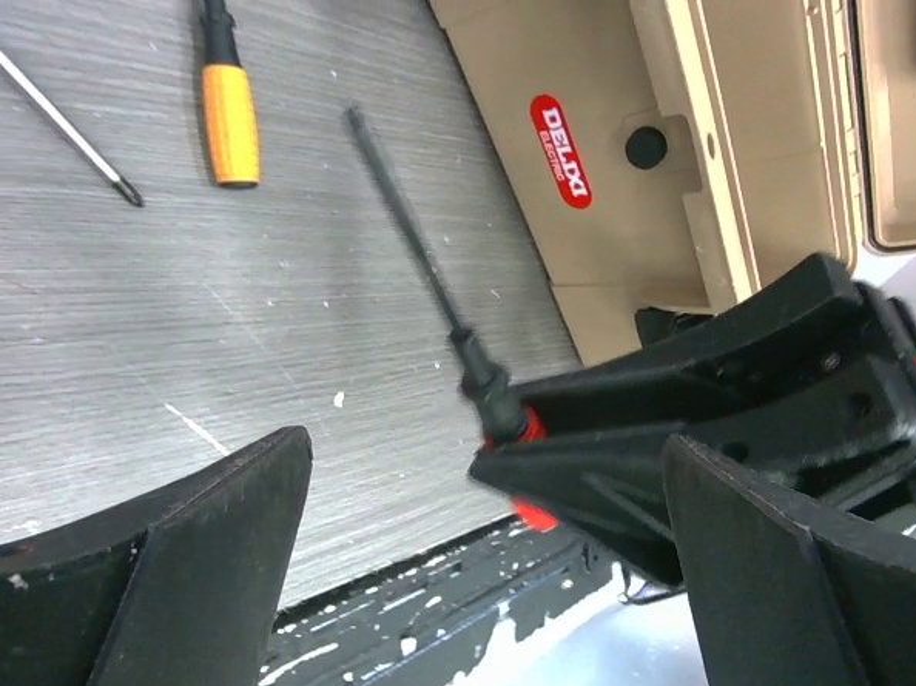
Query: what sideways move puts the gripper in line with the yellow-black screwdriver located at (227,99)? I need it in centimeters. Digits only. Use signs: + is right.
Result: -12.3
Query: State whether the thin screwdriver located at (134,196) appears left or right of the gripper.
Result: left
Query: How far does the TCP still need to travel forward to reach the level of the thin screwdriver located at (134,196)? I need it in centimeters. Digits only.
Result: 14.9
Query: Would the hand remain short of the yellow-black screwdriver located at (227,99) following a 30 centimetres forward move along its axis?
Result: no
